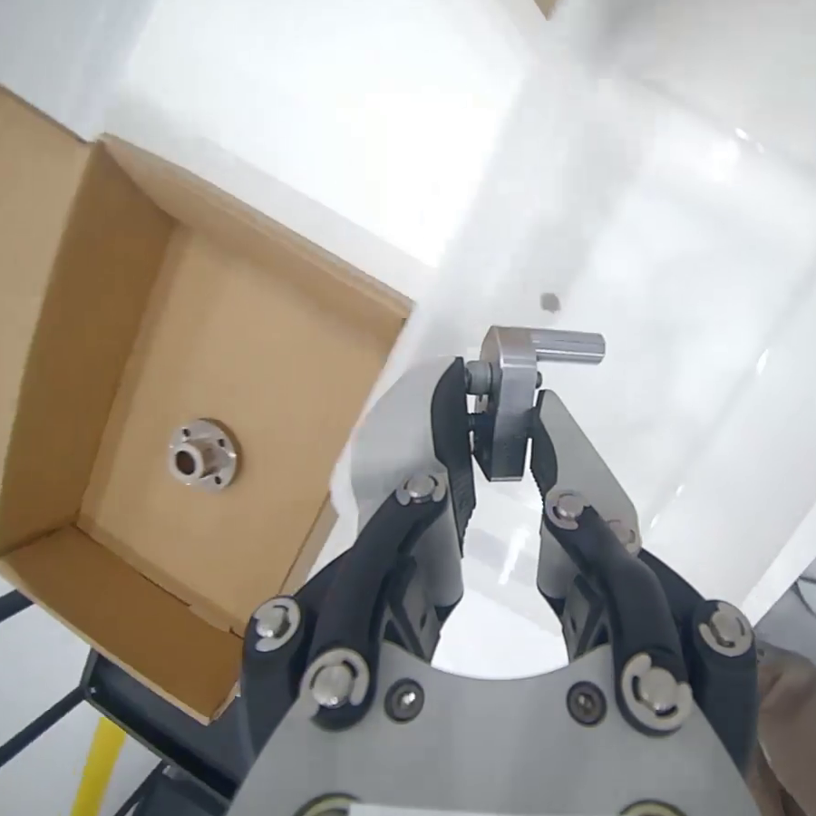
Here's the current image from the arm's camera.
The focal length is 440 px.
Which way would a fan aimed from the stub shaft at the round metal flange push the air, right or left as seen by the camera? left
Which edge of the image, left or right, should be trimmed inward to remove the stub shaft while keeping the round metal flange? right
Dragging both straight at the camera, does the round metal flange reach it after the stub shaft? yes
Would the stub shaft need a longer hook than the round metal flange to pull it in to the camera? no
